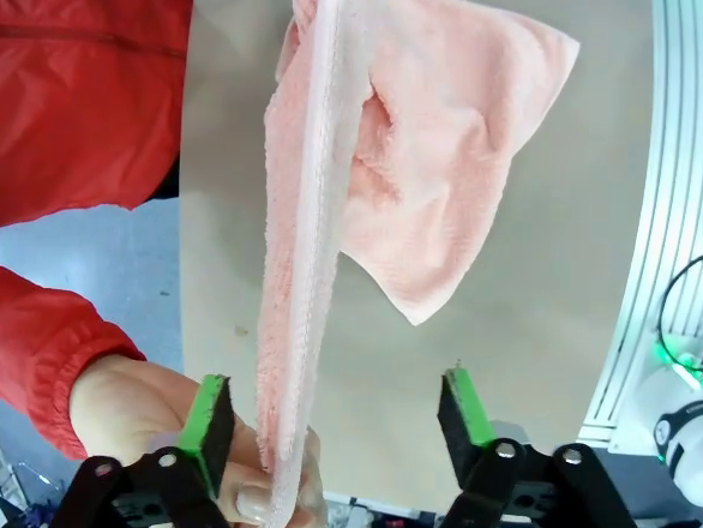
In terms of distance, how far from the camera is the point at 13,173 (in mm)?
338

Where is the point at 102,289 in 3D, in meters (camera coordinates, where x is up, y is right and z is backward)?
(-0.118, -1.145, -1.777)

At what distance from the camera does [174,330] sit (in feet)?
5.659

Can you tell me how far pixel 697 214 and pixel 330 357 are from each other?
2.043 feet

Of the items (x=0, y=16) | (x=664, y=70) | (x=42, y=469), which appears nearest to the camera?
(x=0, y=16)

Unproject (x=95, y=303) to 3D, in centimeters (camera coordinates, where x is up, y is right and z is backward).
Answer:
(-18.3, -121.0, -180.7)

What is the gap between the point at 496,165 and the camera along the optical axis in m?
0.448

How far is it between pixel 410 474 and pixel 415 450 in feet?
0.160

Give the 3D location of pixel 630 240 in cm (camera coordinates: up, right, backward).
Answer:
(2.9, 33.8, -45.2)

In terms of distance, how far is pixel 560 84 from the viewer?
425 mm

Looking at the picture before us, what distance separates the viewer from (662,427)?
513mm

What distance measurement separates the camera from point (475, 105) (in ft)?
1.487

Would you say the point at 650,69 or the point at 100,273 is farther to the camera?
the point at 100,273

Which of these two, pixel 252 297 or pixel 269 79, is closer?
pixel 269 79

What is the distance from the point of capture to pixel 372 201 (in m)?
0.416

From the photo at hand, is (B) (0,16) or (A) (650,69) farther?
(A) (650,69)

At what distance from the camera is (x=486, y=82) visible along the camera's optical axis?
44.6 cm

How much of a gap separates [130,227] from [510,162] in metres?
1.623

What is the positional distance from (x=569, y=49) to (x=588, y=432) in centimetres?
63.0

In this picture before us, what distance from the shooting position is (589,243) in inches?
18.33

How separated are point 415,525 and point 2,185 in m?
1.858

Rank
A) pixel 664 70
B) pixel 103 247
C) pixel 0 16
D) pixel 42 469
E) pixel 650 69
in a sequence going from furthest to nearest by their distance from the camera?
pixel 42 469 > pixel 103 247 > pixel 664 70 > pixel 650 69 > pixel 0 16

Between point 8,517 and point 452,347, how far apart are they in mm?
3568
